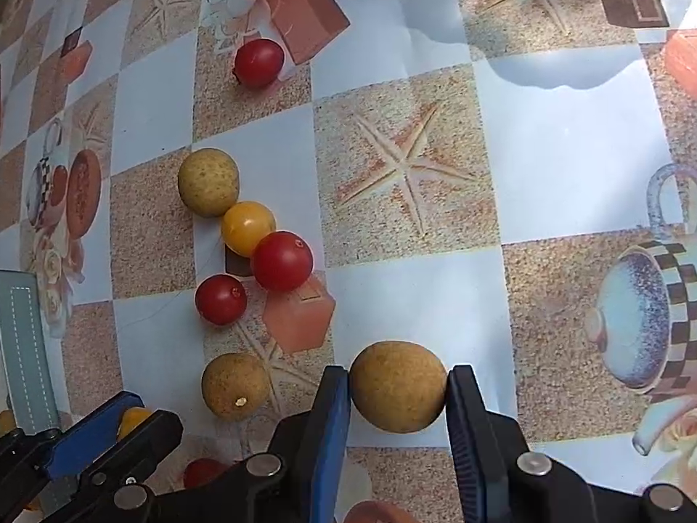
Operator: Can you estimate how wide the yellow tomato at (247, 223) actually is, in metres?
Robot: 0.020m
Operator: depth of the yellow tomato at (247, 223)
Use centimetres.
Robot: 15.3cm
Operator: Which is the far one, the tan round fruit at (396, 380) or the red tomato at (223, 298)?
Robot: the red tomato
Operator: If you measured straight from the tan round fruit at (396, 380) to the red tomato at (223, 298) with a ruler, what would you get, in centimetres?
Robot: 8.1cm
